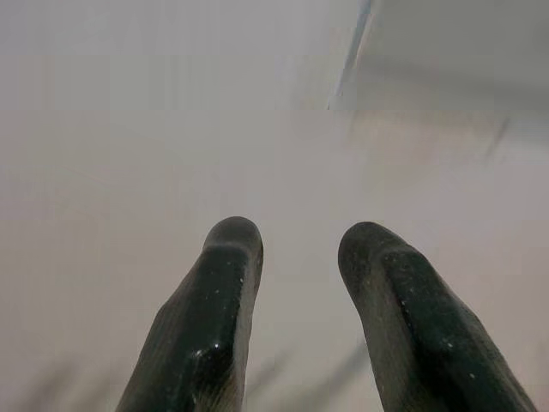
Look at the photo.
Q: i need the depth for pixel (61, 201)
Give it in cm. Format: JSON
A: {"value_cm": 15.8}
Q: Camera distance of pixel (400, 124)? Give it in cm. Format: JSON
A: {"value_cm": 16.5}
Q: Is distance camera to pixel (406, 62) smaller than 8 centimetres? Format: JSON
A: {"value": false}
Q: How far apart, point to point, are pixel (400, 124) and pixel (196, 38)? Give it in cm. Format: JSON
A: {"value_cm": 9.9}
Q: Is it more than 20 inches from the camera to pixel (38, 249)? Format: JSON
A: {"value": false}
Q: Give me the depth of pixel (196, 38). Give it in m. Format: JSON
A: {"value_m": 0.128}
